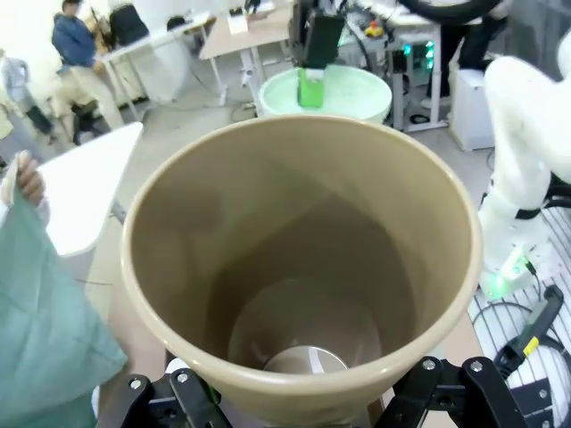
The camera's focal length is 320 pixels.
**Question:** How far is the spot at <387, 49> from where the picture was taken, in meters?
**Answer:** 1.620

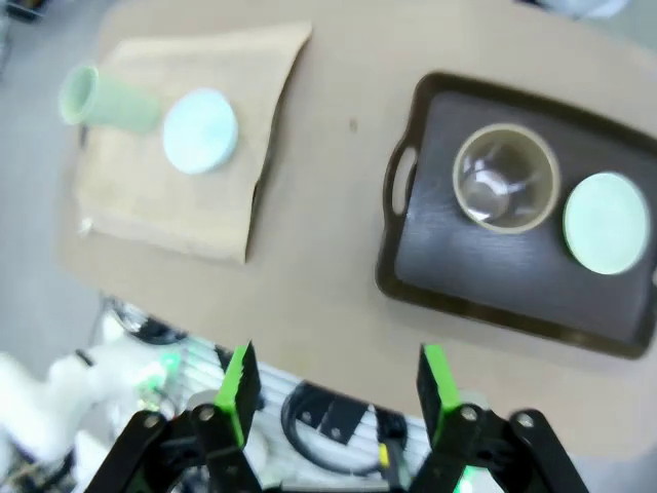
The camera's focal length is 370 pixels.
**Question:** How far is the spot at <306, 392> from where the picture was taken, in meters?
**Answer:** 0.654

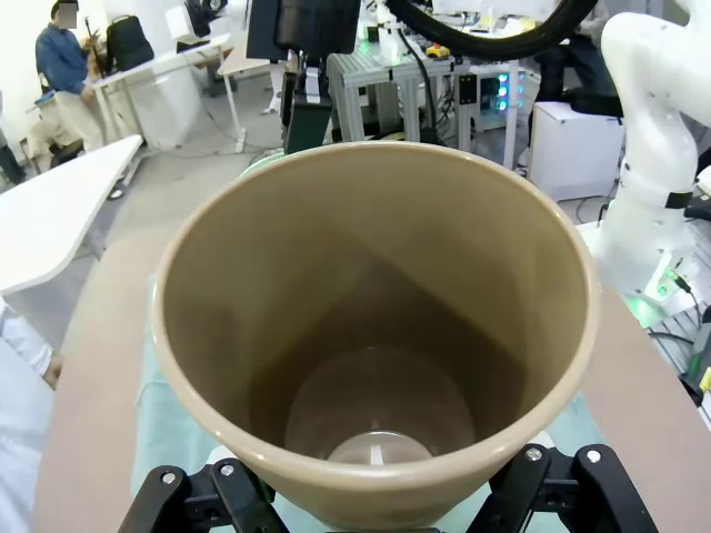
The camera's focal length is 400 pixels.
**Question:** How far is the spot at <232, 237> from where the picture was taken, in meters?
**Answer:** 0.107

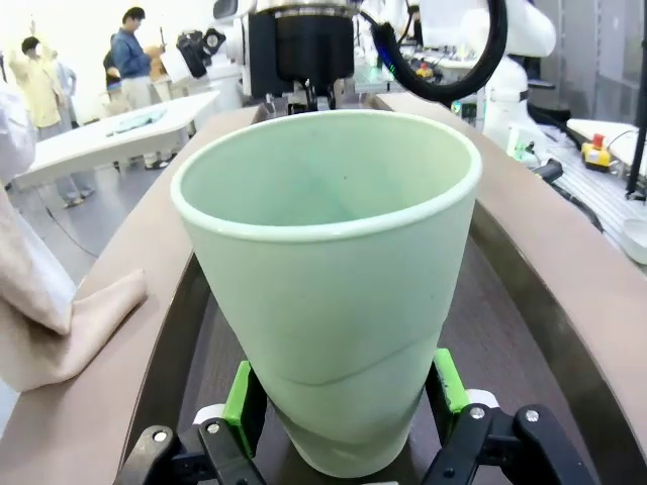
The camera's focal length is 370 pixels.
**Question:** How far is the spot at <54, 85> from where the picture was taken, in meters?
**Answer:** 2.524

